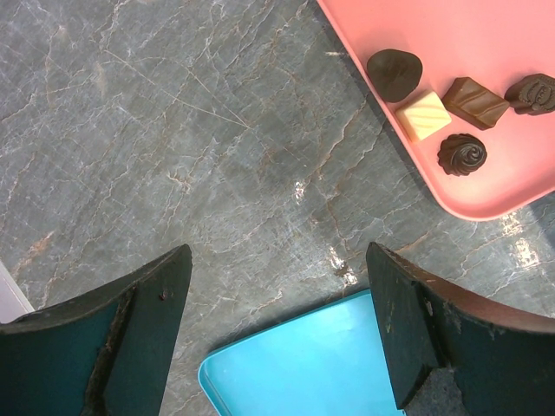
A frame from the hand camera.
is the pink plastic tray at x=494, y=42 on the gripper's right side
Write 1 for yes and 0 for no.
1
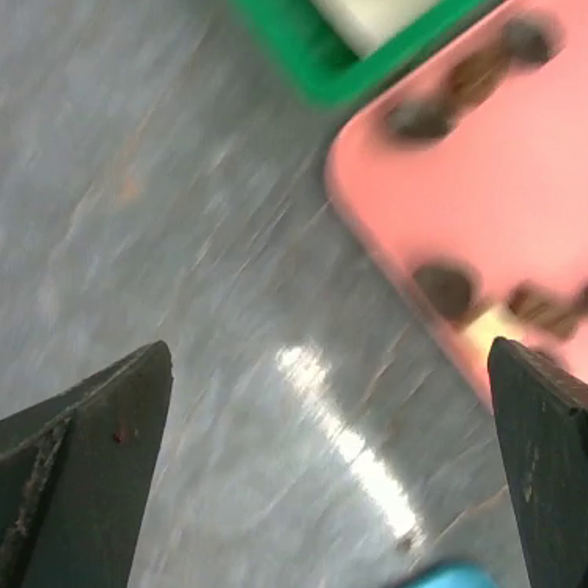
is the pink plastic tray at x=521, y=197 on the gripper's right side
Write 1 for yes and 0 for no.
1
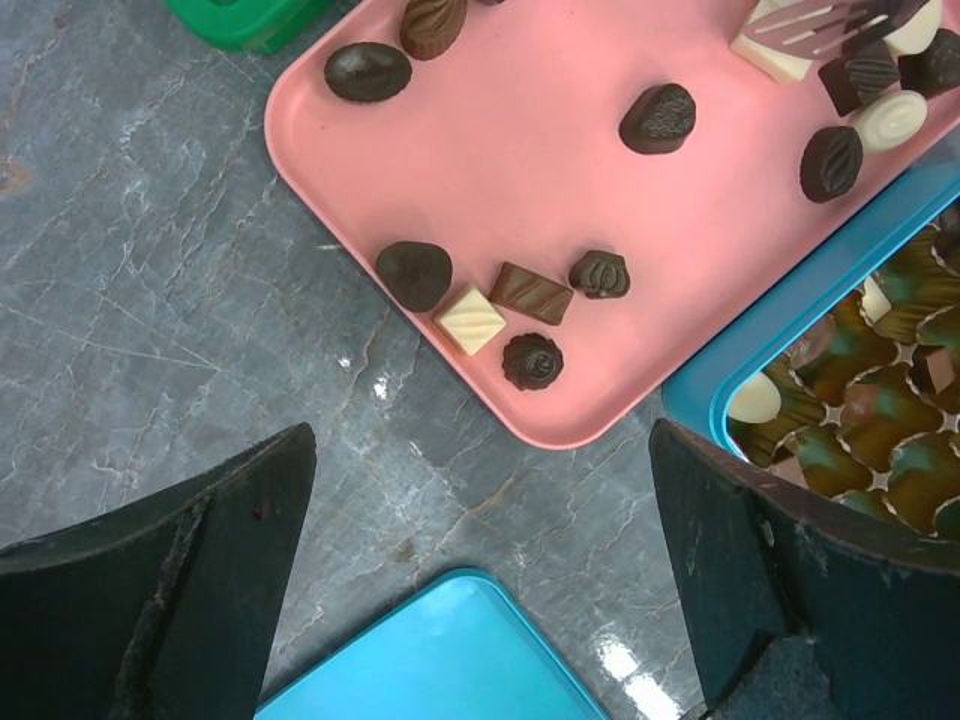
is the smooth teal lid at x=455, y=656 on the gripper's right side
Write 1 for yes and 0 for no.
0
